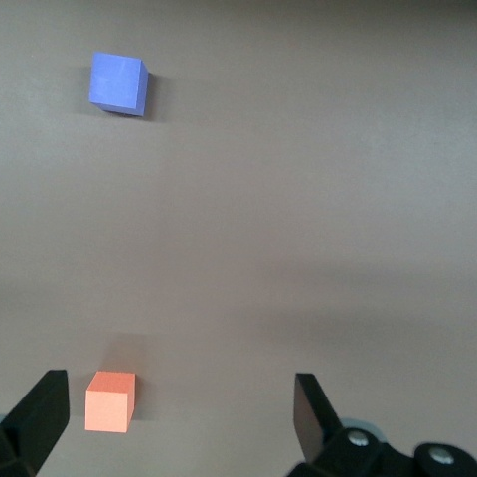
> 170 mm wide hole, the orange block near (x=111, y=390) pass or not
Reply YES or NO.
YES.
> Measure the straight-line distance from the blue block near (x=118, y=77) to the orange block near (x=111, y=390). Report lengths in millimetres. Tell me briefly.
It comes to 427 mm.
